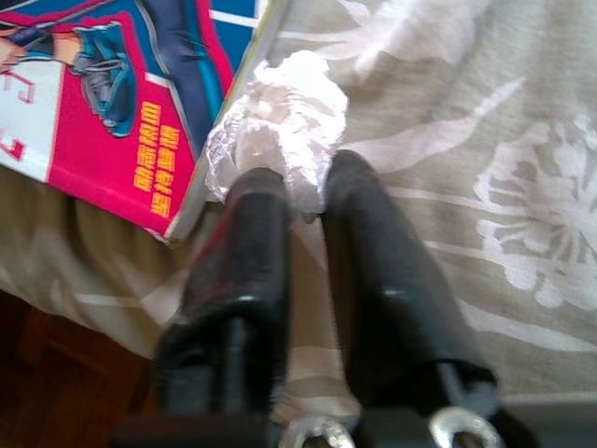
How far is point (x=283, y=185) to the crumpled white tissue at (x=276, y=126)?
(A) 2 cm
(B) 1 cm
A

The crumpled white tissue at (x=276, y=126) is how far from the camera?
(A) 7 cm
(B) 11 cm
B

Please identify which of point (x=551, y=238) and point (x=20, y=188) is nearest the camera.
(A) point (x=20, y=188)
(B) point (x=551, y=238)
B

